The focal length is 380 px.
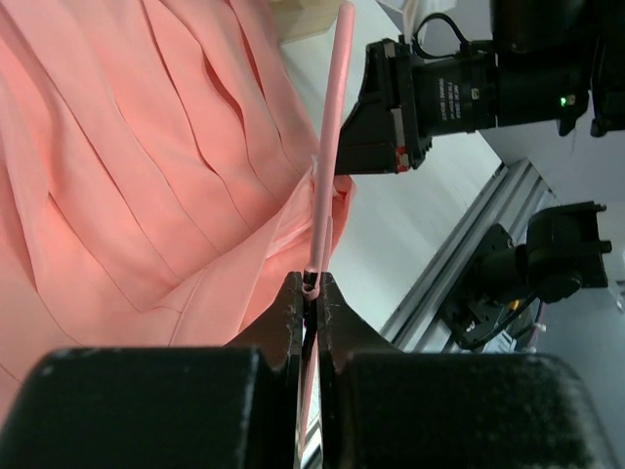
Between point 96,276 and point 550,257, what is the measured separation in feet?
1.298

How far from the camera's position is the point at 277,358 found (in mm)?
71

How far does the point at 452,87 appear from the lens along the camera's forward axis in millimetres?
245

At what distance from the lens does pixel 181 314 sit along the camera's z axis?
0.245 meters

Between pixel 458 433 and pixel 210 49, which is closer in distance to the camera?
pixel 458 433

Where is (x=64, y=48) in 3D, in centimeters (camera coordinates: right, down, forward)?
(-16.4, -12.4, 24.7)

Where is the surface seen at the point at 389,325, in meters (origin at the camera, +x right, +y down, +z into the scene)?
(0.075, 0.091, 0.393)

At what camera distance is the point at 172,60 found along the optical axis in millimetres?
309

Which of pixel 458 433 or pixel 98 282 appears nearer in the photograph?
pixel 458 433

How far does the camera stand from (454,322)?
0.427 m

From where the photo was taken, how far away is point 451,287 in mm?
454

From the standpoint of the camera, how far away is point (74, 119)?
0.249m

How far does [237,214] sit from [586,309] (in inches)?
22.34

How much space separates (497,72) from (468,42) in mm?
27

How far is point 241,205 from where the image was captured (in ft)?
1.106

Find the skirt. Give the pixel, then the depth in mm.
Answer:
(146,176), 282 mm

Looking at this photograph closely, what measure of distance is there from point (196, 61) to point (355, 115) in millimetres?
151
